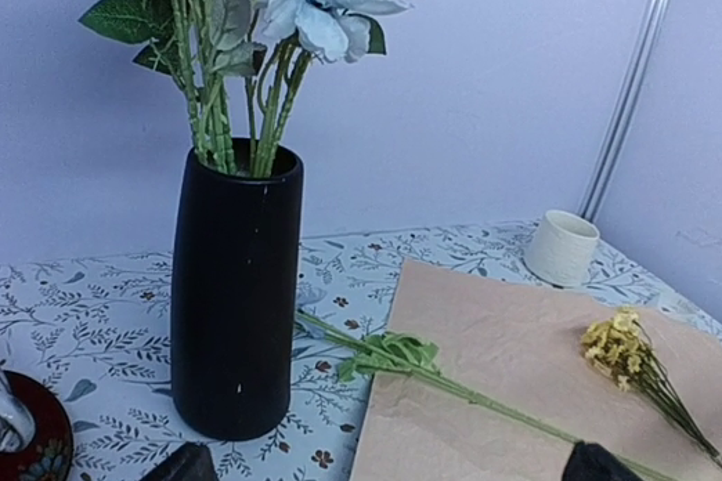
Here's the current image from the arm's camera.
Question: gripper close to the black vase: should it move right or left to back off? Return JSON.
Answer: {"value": "right"}

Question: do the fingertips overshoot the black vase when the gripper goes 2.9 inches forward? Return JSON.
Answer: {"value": false}

